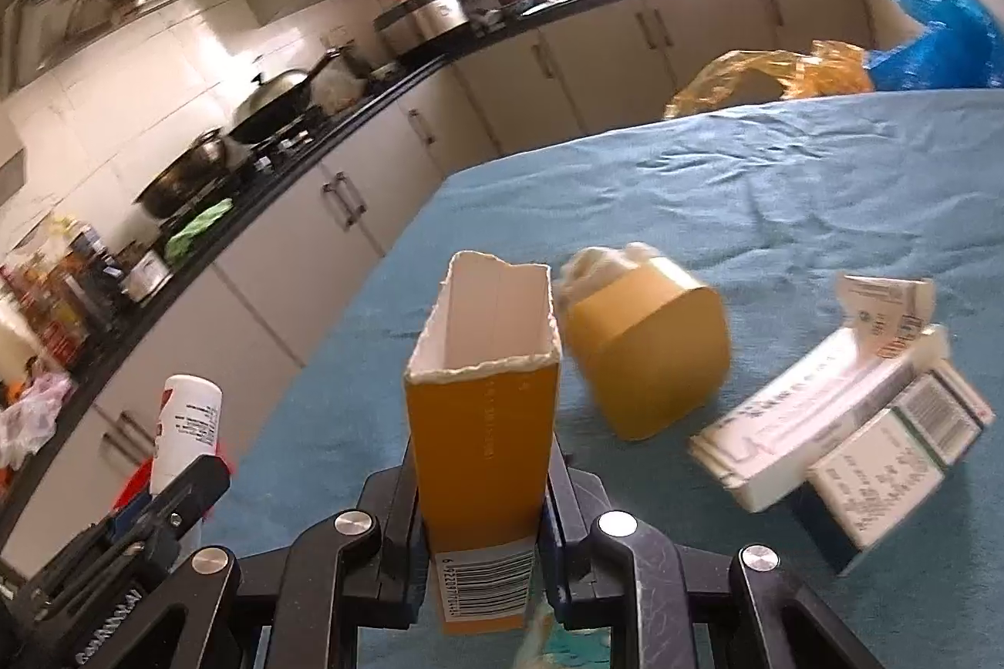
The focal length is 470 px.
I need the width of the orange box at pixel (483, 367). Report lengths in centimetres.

roughly 2.2 centimetres

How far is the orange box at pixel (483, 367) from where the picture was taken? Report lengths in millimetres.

roughly 65 millimetres

